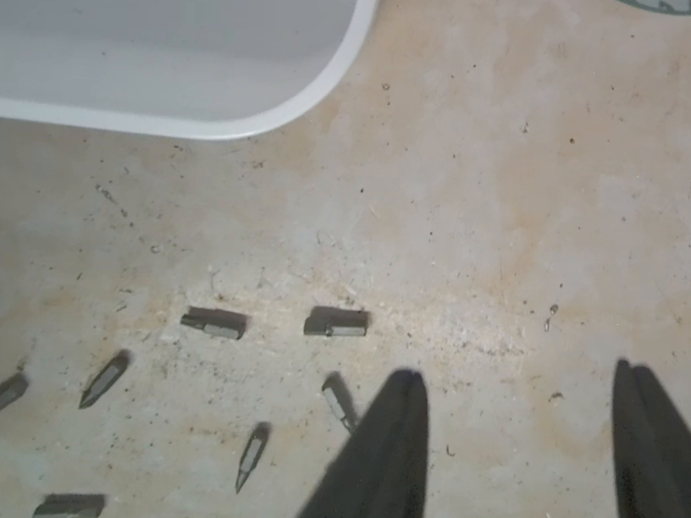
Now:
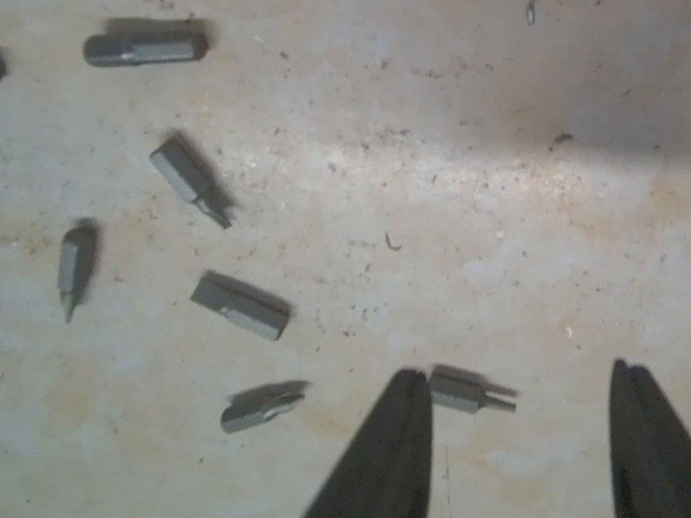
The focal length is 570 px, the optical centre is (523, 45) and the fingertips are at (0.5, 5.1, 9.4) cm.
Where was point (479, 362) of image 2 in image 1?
out of view
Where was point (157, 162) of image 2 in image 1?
[325, 391]
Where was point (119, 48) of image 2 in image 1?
[325, 327]
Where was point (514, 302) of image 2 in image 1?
[517, 495]
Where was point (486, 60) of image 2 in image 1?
[520, 348]
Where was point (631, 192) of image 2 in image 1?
[591, 429]
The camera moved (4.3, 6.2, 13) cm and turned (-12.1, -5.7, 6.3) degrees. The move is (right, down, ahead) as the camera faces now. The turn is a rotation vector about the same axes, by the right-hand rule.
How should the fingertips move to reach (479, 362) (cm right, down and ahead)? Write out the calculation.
In image 1: out of view, so can't triangulate
Estimated depth: about 15.5 cm
Right of the camera: about -1.2 cm
Down from the camera: about 8.0 cm
Offset = (right, down, depth) - fingertips = (-1.2, 8.0, 15.5) - (0.5, 5.1, 9.4) = (-1.7, 2.9, 6.1) cm
Is that point where the fingertips would close? no
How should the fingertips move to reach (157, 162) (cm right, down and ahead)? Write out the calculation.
In image 1: (325, 391)
Lens distortion: small
Corrected for the turn = (325, 391) rotated by (12.1, 5.7, -6.3) degrees = (430, 251)
Disparity in x = 430 - 157 = 273 px
Pixels from centre = 430 - 523 = -93 px
Depth = (focal length * move right - pixels from centre * move ahead) / disparity = (570 * 4.3 - (-93) * 13) / 273 = (2451 - (-1209)) / 273 = 3660 / 273 = 13.4 cm
Right of the camera: about -8.6 cm
Down from the camera: about 2.6 cm
Offset = (right, down, depth) - fingertips = (-8.6, 2.6, 13.4) - (0.5, 5.1, 9.4) = (-9.1, -2.5, 4.0) cm
Is that point where the fingertips would close? no
